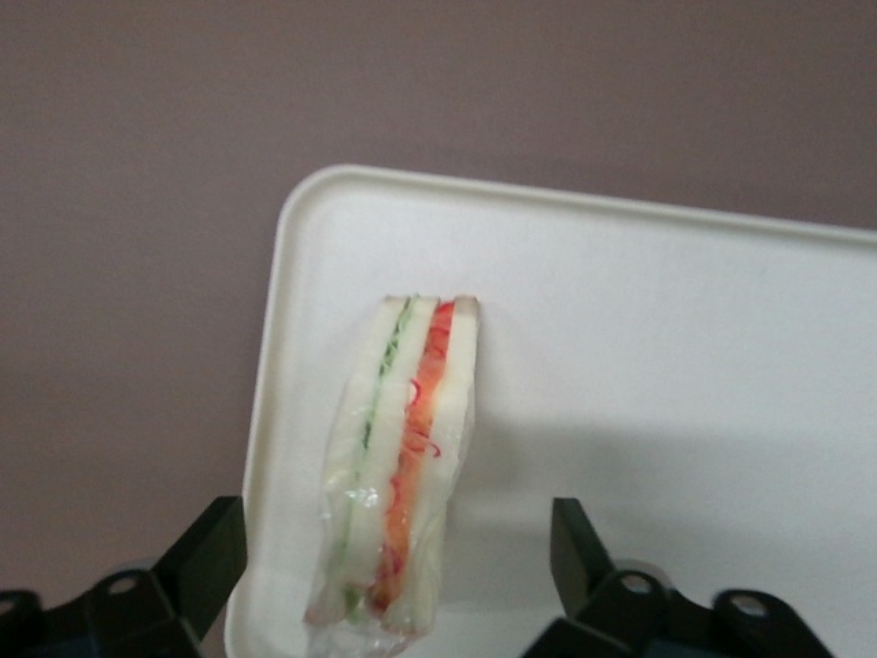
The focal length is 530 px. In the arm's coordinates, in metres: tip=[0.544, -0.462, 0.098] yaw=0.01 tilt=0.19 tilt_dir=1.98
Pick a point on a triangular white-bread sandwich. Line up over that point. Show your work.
Triangular white-bread sandwich: at (403, 424)
Spot straight below the gripper: (411, 488)
Gap right in the picture: about -0.006 m
Gap up in the picture: about 0.019 m
Picture right, in the arm's axes = (cos(yaw), sin(yaw)) = (cos(0.01), sin(0.01)) = (1.000, 0.010)
Picture up, in the arm's axes = (-sin(yaw), cos(yaw)) = (-0.010, 1.000)
Move = gap right * picture right + gap up * picture up = -0.006 * (1.000, 0.010) + 0.019 * (-0.010, 1.000) = (-0.006, 0.019) m
Target = tip + move = (0.544, -0.462) + (-0.006, 0.019) = (0.538, -0.443) m
Distance to move = sqrt((-0.006)^2 + 0.019^2) = 0.01992 m
Lined up before the move (within 0.02 m)? 0.01992 < 0.02, so yes
